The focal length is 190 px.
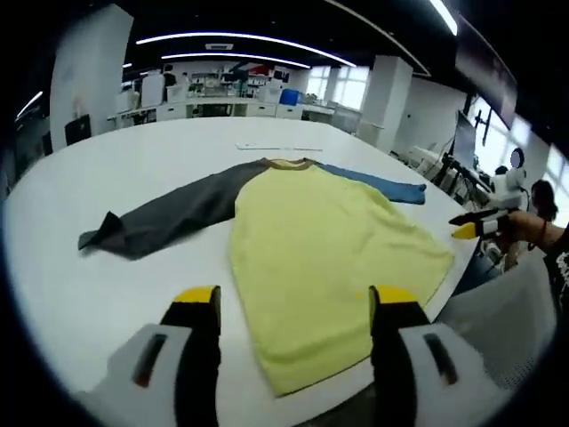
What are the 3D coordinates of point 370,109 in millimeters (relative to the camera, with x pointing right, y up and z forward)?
(1960, 2503, 3992)

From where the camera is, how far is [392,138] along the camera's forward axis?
413.1 cm

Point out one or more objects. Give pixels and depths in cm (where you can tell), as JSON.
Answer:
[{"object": "white counter", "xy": [107, 178]}, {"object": "dark grey sleeve", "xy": [160, 218], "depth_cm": 22.8}, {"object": "collar", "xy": [284, 164], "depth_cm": 44.6}, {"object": "thin pale strip", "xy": [276, 148], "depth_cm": 57.1}]

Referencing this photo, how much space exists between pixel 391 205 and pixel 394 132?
4802 mm

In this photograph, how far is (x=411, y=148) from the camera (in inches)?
166.86

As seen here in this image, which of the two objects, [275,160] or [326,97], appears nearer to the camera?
[275,160]

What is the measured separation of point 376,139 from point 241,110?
9.619ft

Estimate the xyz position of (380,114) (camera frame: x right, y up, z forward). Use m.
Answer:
(2.118, 2.270, 3.747)

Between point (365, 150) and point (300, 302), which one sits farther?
point (365, 150)

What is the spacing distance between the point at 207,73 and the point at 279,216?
7.003m

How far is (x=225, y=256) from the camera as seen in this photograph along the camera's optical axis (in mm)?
210

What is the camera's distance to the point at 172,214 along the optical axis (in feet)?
0.783

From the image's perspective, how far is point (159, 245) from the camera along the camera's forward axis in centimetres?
19.4

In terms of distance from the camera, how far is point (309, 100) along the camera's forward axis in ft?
15.525

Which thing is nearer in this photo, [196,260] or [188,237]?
[196,260]

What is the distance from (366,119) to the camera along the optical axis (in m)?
4.174

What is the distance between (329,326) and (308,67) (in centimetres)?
796.8

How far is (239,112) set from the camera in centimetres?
245.0
